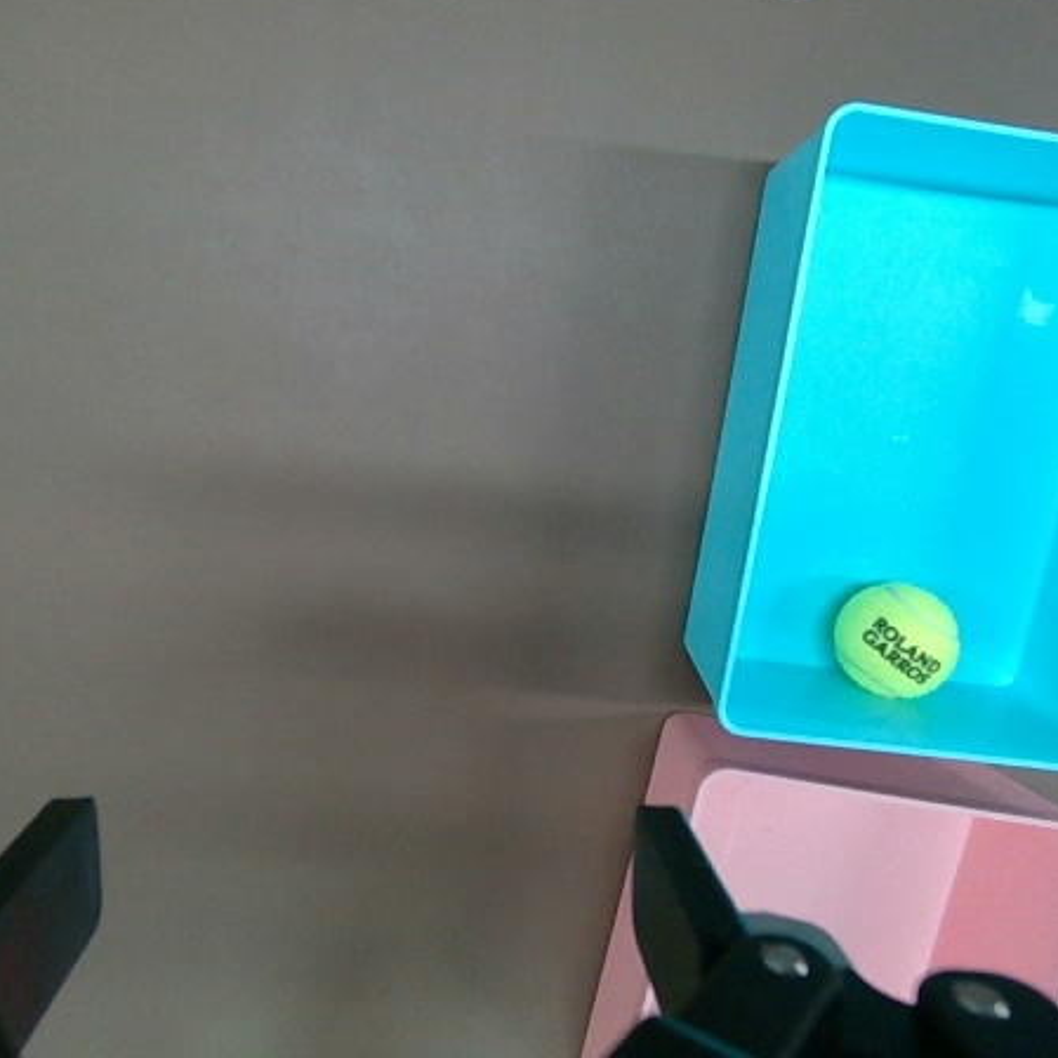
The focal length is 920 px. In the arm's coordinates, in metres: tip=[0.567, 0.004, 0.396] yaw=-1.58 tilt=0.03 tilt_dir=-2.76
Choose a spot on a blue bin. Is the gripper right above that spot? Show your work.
Blue bin: at (748, 514)
Where the gripper would land: (403, 500)
Gap right in the picture ≈ 0.183 m
Gap up in the picture ≈ 0.002 m
Picture right, in the arm's axes = (cos(yaw), sin(yaw)) = (cos(-1.58), sin(-1.58)) = (-0.009, -1.000)
Picture up, in the arm's axes = (-sin(yaw), cos(yaw)) = (1.000, -0.009)
Move = gap right × picture right + gap up × picture up = 0.183 × (-0.009, -1.000) + 0.002 × (1.000, -0.009) = (0.000, -0.183) m
Target = tip + move = (0.567, 0.004) + (0.000, -0.183) = (0.567, -0.179) m
Distance to move = √(0.000² + (-0.183)²) = 0.183 m
Lined up (within 0.02 m)? 0.183 ≥ 0.02, so no
